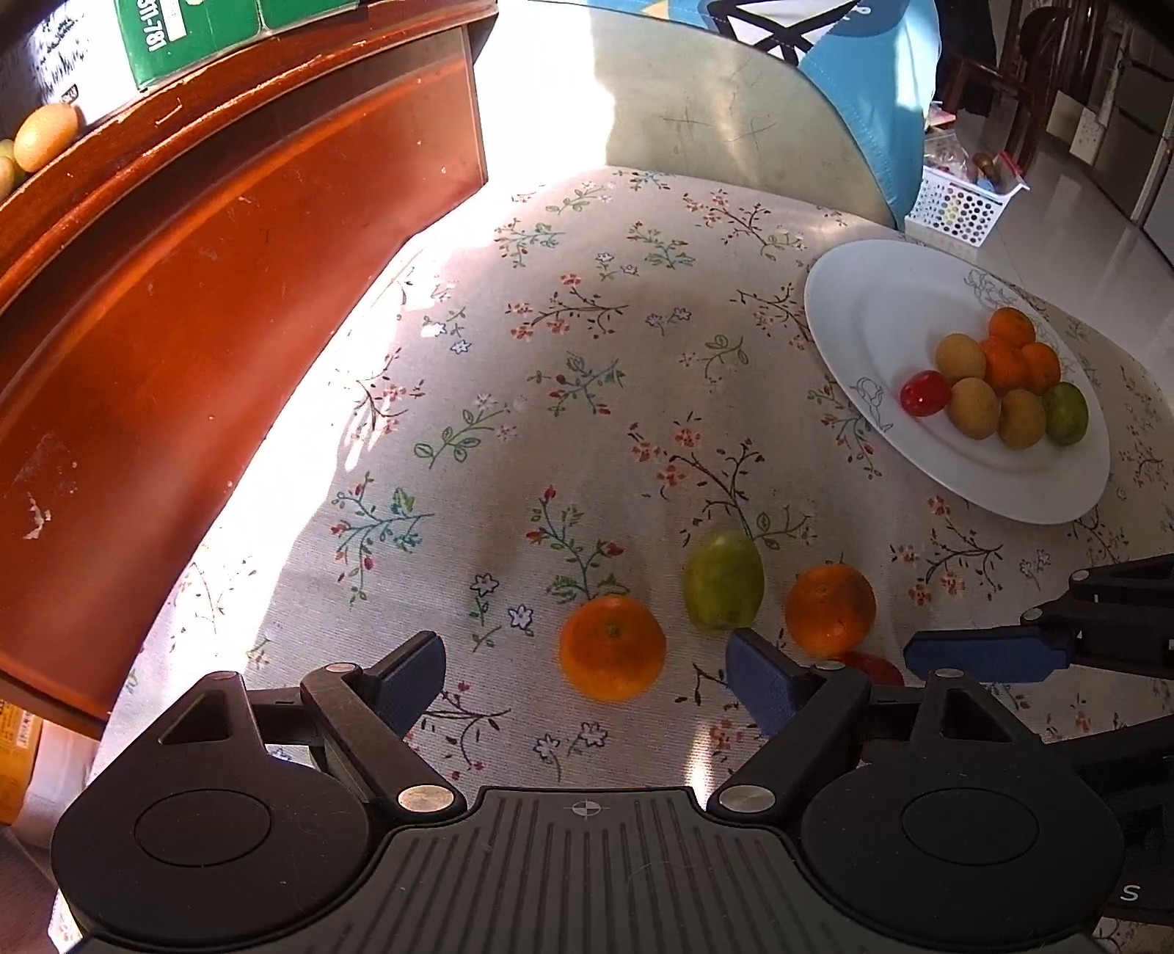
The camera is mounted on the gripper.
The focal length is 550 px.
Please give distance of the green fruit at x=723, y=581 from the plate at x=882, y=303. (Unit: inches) 8.2
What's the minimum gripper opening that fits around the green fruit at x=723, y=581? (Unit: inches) 1.1
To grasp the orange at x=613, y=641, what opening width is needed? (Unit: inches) 1.3
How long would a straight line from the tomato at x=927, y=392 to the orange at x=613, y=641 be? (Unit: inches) 7.1
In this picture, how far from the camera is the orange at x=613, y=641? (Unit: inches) 6.2
